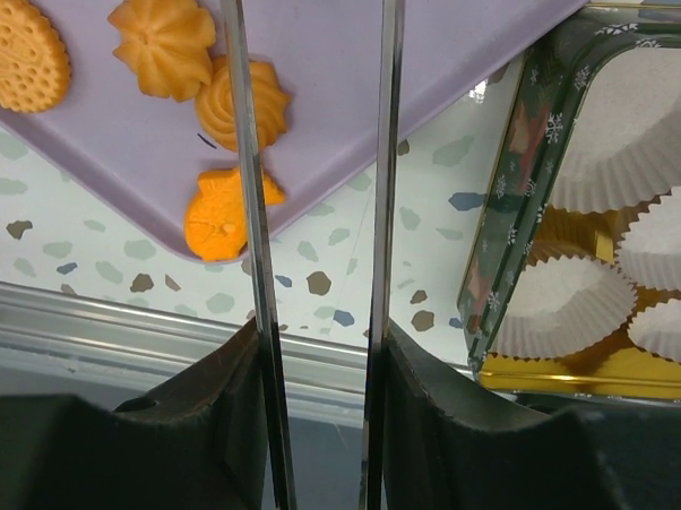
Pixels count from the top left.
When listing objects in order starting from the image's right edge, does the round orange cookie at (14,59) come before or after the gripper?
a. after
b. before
a
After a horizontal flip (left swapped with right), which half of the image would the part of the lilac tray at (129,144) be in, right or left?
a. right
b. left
a
